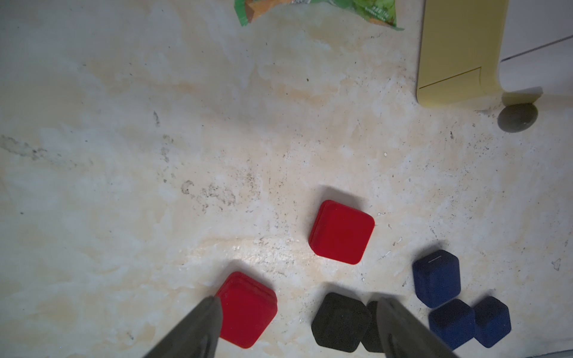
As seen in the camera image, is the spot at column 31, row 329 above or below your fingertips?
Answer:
below
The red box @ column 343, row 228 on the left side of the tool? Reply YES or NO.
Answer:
NO
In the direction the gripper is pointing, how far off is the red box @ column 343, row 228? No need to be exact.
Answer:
about 10 centimeters
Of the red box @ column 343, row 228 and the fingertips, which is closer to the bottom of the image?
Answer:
the fingertips
